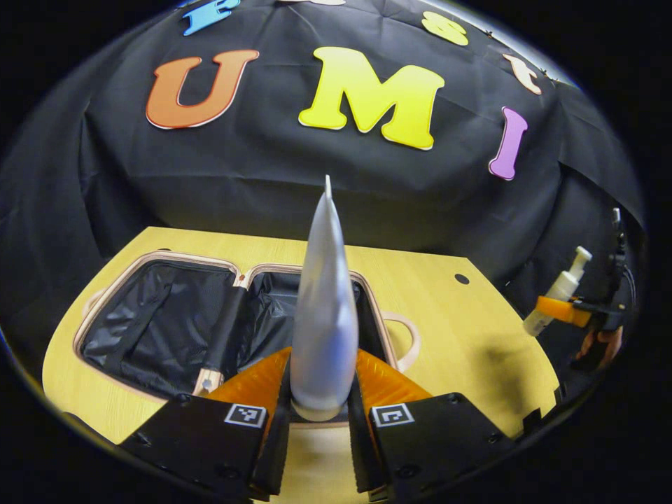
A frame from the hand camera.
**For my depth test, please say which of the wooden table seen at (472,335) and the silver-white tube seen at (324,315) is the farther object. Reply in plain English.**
That's the wooden table.

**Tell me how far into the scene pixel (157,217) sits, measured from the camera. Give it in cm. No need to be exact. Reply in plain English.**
That's 51 cm.

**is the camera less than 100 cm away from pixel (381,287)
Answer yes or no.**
yes

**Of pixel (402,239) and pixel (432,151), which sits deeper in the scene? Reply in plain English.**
Pixel (402,239), it's more distant.

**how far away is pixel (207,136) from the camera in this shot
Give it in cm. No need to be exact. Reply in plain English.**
About 42 cm from the camera.

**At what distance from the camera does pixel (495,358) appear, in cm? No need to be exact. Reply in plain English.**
Maybe 35 cm.

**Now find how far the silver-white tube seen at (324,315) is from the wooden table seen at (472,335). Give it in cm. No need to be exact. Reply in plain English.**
roughly 49 cm

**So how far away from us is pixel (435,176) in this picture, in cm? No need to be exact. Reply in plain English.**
Depth: 55 cm.

